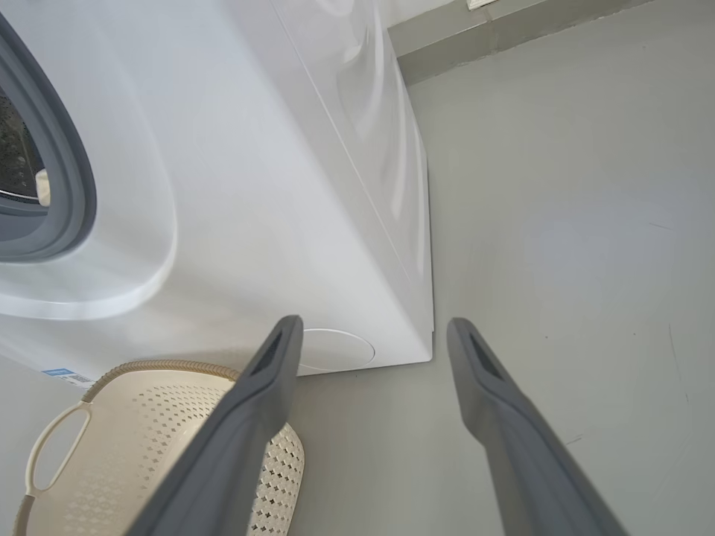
- Is the basket located at (112, 446) more in the foreground than the spot at (643, 297)?
- no
- Estimate the real-world distance between the spot at (689, 432) and the basket located at (112, 446). Reply in plain English.
- Around 632 millimeters, point to point.
- So how far is the spot at (82, 212) from the spot at (643, 297)? Reply in plain English.
- roughly 536 millimeters
